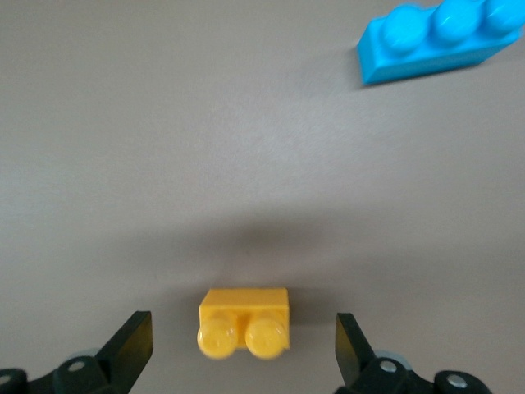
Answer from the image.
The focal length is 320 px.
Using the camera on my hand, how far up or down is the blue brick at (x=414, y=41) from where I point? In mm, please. Around 156mm up, I think.
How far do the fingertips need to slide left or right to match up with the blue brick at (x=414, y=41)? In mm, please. Should be 102mm to the right.
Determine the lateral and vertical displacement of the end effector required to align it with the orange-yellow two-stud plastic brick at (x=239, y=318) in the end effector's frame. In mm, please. It's 7mm to the left and 21mm down.
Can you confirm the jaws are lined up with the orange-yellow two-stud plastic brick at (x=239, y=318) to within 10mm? nope
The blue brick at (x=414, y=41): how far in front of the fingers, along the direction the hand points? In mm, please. 42mm more.
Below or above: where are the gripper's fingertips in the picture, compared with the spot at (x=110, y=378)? In the picture, the gripper's fingertips are above the spot at (x=110, y=378).
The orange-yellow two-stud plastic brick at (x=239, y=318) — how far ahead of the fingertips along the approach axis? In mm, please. That'd be 48mm.
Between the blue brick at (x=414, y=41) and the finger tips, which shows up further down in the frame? The finger tips are further down in the frame.
